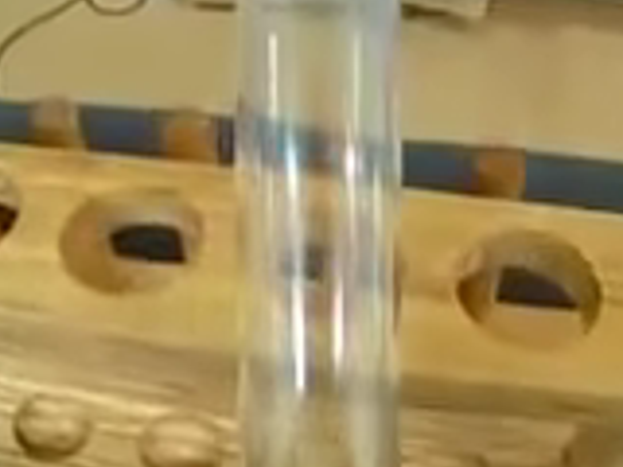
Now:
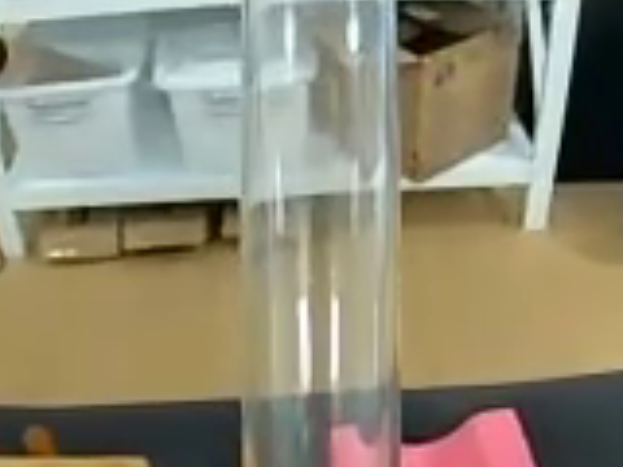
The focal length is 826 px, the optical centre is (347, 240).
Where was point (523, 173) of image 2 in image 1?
out of view
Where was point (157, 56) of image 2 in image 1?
out of view
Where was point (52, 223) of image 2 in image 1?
out of view
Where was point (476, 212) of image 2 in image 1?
out of view
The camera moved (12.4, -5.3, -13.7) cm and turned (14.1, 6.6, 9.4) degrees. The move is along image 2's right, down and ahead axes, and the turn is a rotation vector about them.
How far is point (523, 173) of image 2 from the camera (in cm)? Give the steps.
Match in image 1: out of view, so can't triangulate
Depth ≈ 169.6 cm
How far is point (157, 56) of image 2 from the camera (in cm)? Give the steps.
Match in image 1: out of view, so can't triangulate
Depth ≈ 155.0 cm
